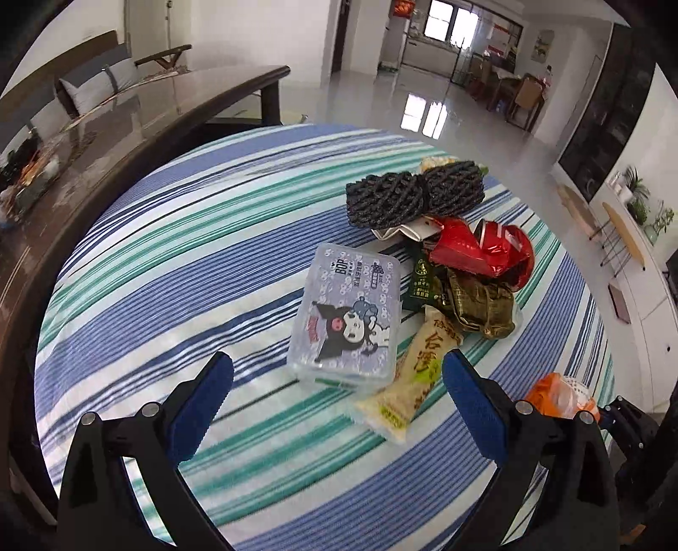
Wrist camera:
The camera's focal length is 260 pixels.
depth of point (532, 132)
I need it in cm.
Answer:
259 cm.
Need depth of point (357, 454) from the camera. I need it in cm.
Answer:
13 cm.
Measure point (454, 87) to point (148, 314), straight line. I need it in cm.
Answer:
507 cm.
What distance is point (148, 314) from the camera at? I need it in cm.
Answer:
16 cm.
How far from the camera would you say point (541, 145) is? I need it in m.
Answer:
2.38 m.
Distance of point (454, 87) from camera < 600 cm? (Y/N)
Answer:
Y.
